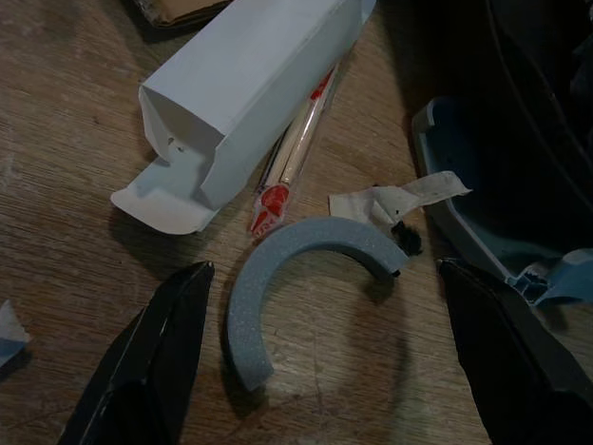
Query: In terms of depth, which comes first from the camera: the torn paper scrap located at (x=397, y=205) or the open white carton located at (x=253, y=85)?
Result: open white carton
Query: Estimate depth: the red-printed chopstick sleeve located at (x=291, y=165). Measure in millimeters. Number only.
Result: 136
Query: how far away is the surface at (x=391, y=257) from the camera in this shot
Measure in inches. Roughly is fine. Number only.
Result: 5
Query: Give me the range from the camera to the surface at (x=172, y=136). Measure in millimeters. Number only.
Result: 114
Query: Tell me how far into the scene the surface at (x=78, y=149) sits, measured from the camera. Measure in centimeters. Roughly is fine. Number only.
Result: 12
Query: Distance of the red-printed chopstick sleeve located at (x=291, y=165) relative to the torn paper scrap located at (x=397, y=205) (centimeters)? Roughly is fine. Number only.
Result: 4
